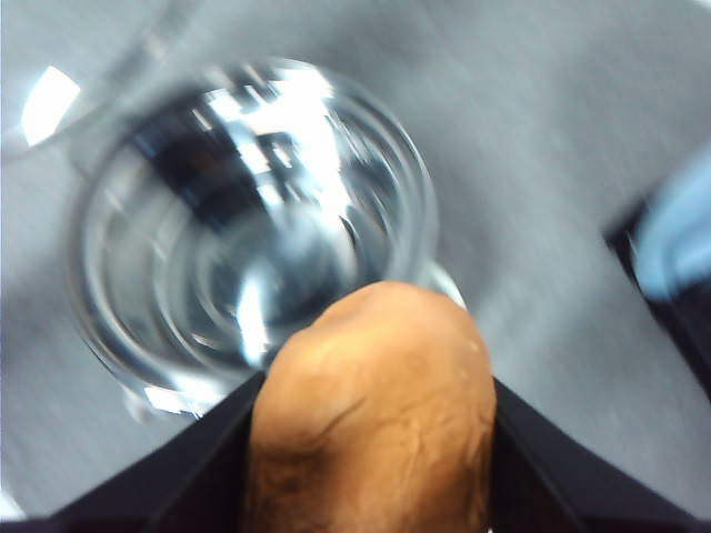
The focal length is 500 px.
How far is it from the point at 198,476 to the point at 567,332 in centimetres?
39.5

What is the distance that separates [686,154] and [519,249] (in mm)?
182

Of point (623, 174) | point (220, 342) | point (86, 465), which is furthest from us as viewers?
point (623, 174)

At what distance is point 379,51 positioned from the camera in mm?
522

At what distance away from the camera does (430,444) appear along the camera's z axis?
8.5 centimetres

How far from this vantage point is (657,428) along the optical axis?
1.292 ft

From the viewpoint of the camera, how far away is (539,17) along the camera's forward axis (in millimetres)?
524

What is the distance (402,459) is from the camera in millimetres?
83

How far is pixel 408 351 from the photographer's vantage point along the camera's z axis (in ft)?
0.29

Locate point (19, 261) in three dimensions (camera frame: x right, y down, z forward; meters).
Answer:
(-0.321, -0.003, 0.468)

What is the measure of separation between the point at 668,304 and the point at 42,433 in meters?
0.52

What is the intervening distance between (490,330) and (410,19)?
1.110ft

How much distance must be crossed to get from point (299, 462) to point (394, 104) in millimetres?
462

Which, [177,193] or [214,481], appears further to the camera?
[177,193]

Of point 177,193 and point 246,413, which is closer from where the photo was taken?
point 246,413

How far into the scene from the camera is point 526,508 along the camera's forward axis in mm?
83

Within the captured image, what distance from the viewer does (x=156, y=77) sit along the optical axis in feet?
1.73

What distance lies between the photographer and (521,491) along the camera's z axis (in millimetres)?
85

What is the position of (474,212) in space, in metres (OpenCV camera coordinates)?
(0.100, -0.048, 0.458)

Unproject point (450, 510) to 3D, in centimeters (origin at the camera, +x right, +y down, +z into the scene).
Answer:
(1.5, 4.2, 8.6)

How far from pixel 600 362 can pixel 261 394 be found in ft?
1.24

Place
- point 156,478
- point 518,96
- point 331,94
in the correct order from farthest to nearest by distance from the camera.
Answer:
1. point 518,96
2. point 331,94
3. point 156,478

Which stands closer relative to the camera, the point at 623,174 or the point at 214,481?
the point at 214,481
